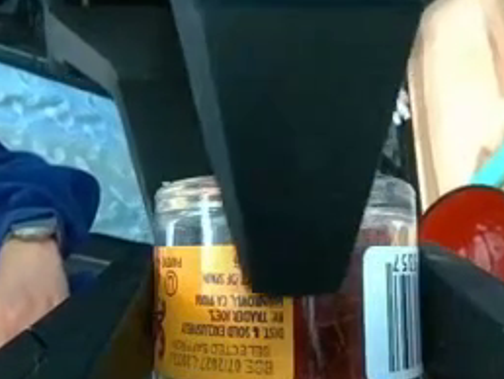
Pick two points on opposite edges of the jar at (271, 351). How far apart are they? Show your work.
Actual size ≈ 3.6 cm
Endpoints: (155, 351), (419, 351)
Size in pixels = 419 - 155 = 264 px
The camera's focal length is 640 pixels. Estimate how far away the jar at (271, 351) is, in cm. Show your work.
Depth = focal length · actual size / size in pixels = 640 · 3.6 / 264 = 8.7 cm
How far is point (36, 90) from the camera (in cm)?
277.2
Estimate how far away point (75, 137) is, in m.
2.70
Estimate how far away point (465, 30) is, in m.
0.57
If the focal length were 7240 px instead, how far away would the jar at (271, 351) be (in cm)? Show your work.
Depth = focal length · actual size / size in pixels = 7240 · 3.6 / 264 = 98.7 cm
